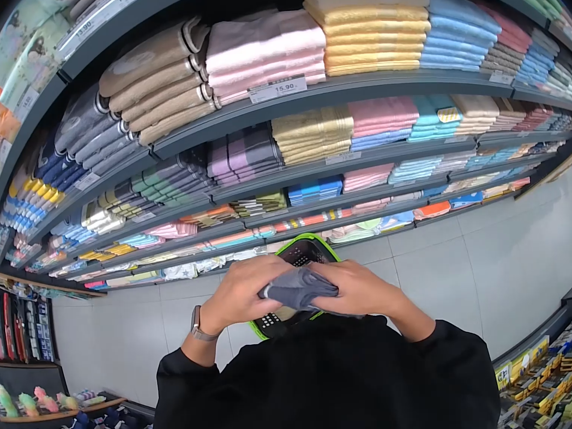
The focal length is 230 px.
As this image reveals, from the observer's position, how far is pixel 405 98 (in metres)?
0.494

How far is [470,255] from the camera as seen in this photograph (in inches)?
47.13

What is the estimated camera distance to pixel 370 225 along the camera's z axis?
123.2 centimetres

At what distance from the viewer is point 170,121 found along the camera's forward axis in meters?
0.379

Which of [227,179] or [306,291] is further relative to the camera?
[227,179]

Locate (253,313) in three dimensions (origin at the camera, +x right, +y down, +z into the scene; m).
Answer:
(-0.042, 0.127, 0.275)

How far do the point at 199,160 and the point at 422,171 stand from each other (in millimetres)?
769

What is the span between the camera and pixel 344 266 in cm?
29.6

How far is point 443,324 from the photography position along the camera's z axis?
0.311 m

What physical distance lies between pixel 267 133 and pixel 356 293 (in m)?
0.452

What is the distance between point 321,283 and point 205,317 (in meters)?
0.179

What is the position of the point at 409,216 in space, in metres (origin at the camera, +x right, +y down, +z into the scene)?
(0.740, 0.006, 1.249)

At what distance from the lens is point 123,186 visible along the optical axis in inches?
21.46

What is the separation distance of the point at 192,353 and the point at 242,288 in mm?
179

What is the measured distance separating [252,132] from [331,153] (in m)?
0.221

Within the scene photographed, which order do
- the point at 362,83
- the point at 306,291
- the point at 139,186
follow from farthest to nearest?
the point at 139,186, the point at 362,83, the point at 306,291

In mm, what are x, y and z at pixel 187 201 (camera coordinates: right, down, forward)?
(-304, -42, 666)

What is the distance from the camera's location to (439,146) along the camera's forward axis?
59.7cm

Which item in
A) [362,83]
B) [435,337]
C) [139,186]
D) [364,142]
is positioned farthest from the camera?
[364,142]

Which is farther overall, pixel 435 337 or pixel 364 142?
pixel 364 142

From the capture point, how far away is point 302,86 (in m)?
0.360

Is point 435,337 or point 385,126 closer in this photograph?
point 435,337

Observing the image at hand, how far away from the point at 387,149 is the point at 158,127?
1.937 feet
